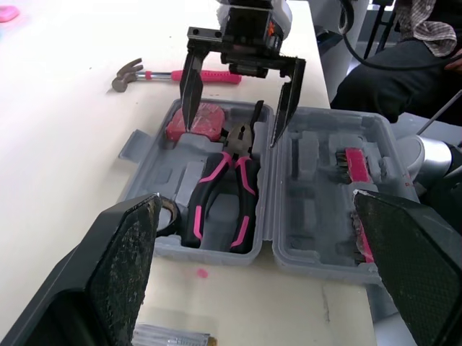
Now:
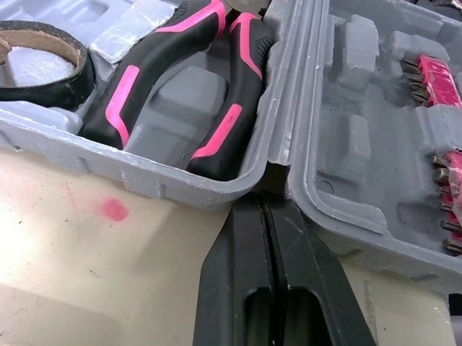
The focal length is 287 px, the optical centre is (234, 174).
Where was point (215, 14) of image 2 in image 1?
[226, 163]
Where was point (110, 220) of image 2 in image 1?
[201, 278]
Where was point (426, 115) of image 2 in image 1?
[347, 190]
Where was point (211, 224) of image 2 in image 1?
[244, 272]
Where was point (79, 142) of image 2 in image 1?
[187, 250]
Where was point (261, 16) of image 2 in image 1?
[250, 153]
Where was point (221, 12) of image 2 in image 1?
[229, 159]
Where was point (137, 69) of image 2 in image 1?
[200, 207]
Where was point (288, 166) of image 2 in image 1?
[271, 240]
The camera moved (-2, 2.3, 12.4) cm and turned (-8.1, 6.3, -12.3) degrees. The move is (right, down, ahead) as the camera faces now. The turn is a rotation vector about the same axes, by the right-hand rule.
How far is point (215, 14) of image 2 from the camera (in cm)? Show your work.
Match in image 1: (226, 163)
Lens distortion: small
Without the rotation = (226, 163) rotated by (8.1, -6.3, 12.3) degrees = (201, 117)
Disparity in y = 117 - 14 = 103 px
Pixels from centre = 117 - 174 = -57 px
Depth = (focal length · move down - pixels from centre · move ahead) / disparity = (287 · 2.3 - (-57) · 12.4) / 103 = (660.1 - (-706.8)) / 103 = 1366.9 / 103 = 13.3 cm
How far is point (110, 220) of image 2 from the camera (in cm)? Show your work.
Match in image 1: (201, 278)
Lens distortion: small
Without the rotation = (201, 278) rotated by (8.1, -6.3, 12.3) degrees = (154, 224)
Disparity in x = 154 - 110 = 44 px
Pixels from centre = 154 - 234 = -80 px
Depth = (focal length · move right - pixels from centre · move ahead) / disparity = (287 · (-2) - (-80) · 12.4) / 44 = (-574 - (-992)) / 44 = 418 / 44 = 9.5 cm
